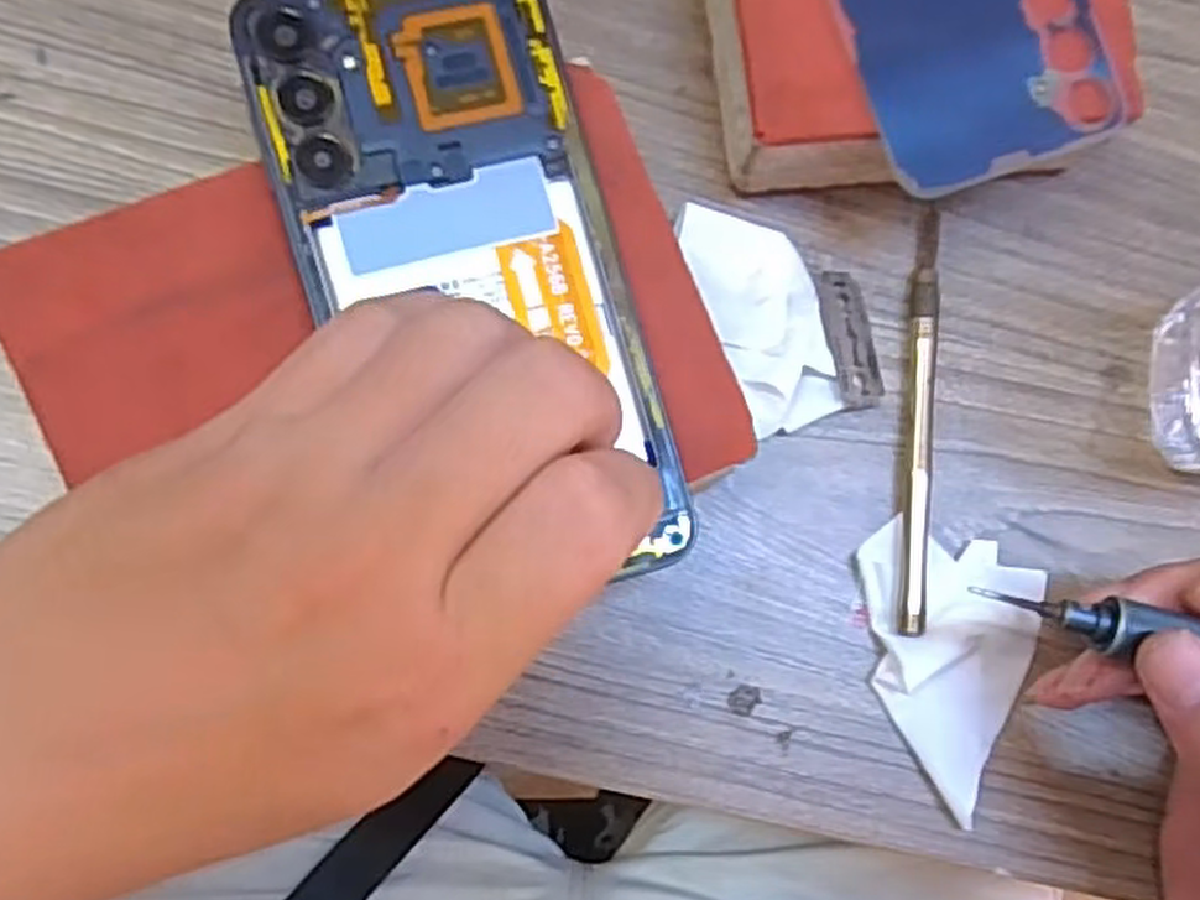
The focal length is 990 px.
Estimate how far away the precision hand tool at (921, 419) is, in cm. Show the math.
Edges: (926, 202), (907, 636)
Actual size parallel to the image plane ≈ 13.3 cm
Size in the image = √((926 − 907)² + (636 − 202)²) = 434 px
Depth = focal length × actual size ÷ size in the image = 990 × 13.3 ÷ 434 = 30.3 cm
